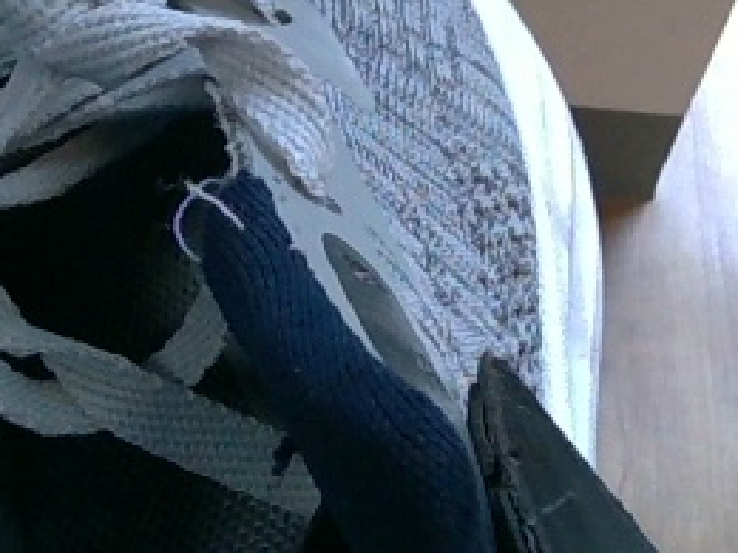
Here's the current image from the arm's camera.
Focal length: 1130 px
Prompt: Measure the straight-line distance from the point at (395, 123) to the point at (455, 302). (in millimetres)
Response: 23 millimeters

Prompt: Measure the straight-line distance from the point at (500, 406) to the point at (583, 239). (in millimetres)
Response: 66 millimeters

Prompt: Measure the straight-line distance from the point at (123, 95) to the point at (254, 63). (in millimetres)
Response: 19 millimeters

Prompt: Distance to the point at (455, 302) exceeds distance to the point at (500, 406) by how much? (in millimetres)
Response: 36 millimeters

